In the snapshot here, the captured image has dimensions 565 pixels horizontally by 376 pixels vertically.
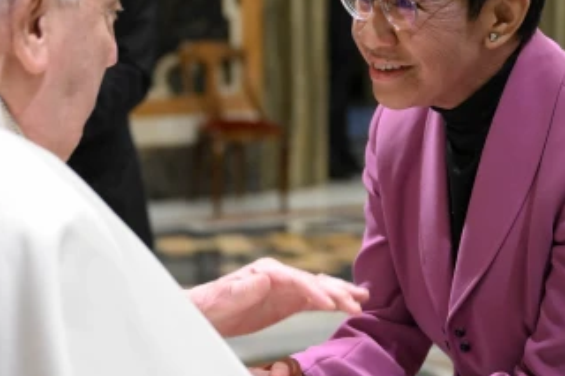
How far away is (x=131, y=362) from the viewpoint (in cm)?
153

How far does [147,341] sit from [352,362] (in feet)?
2.63

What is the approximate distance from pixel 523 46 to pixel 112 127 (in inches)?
64.4

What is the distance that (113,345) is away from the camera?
1531 millimetres

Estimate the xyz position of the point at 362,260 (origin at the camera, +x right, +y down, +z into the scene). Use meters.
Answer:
(0.13, 0.12, 2.36)

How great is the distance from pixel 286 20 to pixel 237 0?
43cm

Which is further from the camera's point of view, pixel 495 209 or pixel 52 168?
pixel 495 209

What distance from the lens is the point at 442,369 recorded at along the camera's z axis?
17.8ft

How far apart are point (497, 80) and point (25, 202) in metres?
0.89

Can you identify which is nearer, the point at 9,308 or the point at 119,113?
the point at 9,308

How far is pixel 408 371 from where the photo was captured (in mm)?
2406

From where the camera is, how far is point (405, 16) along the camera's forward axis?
2.03 m

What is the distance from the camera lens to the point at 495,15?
79.9 inches

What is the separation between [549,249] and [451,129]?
0.28m

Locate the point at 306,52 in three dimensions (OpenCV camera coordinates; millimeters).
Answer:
(167, -955, 9845)

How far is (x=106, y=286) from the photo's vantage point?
1533 millimetres

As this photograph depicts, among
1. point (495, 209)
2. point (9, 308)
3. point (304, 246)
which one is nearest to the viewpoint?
point (9, 308)

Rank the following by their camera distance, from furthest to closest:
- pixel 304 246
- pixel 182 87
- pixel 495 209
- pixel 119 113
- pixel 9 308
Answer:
pixel 182 87 → pixel 304 246 → pixel 119 113 → pixel 495 209 → pixel 9 308

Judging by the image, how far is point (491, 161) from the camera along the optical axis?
6.78ft

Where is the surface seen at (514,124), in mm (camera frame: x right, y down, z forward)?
(339, -93, 2060)

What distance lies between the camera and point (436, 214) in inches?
85.9

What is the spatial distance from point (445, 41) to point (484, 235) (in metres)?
0.29

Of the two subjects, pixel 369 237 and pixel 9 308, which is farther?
pixel 369 237
